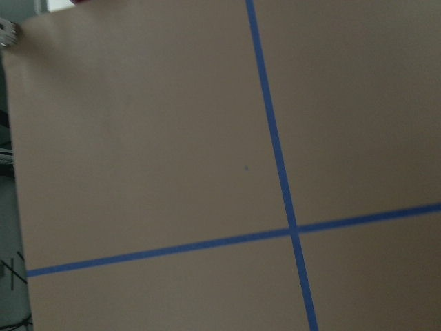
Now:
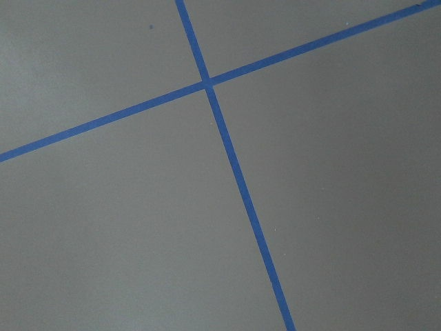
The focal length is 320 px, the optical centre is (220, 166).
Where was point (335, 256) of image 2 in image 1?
out of view
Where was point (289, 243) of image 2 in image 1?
out of view
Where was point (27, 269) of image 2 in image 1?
out of view
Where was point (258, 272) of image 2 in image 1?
out of view
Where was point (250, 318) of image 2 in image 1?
out of view
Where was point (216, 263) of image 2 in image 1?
out of view
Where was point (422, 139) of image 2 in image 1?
out of view
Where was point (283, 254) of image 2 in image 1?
out of view
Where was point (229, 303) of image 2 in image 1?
out of view
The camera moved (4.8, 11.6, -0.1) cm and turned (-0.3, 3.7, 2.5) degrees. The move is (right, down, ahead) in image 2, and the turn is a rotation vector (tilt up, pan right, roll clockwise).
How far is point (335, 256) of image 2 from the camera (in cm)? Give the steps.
Same point in image 1: out of view, so can't triangulate
Depth by eye ≈ 38.4 cm
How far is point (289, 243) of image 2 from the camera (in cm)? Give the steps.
Same point in image 1: out of view, so can't triangulate
Depth by eye ≈ 38.8 cm
